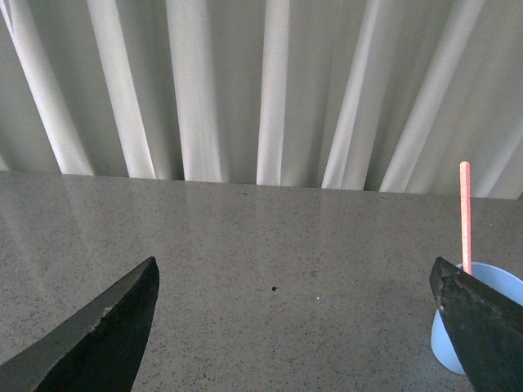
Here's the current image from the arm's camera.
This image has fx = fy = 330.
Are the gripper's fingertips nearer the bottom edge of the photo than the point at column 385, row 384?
No.

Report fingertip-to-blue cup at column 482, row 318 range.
The blue cup at column 482, row 318 sits 5.1 centimeters from the gripper's fingertips.

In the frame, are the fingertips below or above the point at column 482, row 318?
In the frame, the fingertips are above the point at column 482, row 318.

